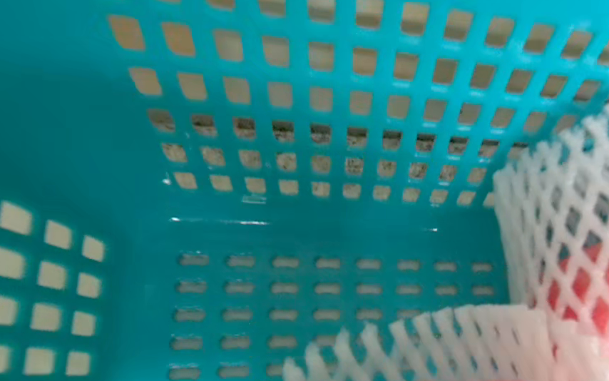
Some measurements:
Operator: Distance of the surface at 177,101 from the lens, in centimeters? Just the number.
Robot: 14.7
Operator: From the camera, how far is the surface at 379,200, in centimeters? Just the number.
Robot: 17.7
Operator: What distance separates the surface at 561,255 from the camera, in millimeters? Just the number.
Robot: 125
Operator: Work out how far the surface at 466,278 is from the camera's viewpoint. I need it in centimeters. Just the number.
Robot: 18.0
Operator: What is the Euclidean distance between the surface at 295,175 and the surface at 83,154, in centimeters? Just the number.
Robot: 5.7
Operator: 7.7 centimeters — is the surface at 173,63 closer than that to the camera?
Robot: No.
